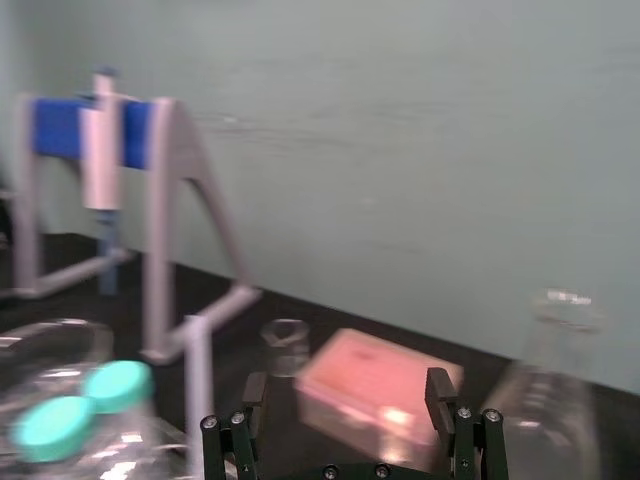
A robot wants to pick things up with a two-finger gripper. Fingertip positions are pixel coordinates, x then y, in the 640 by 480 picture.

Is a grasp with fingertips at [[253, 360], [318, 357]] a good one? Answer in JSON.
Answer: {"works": true}

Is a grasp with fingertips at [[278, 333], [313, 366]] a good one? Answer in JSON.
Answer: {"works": true}

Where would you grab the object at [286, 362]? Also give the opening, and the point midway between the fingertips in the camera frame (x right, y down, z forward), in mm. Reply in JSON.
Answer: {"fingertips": [[258, 357], [314, 350]], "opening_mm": 59, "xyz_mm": [-40, 114, 419]}

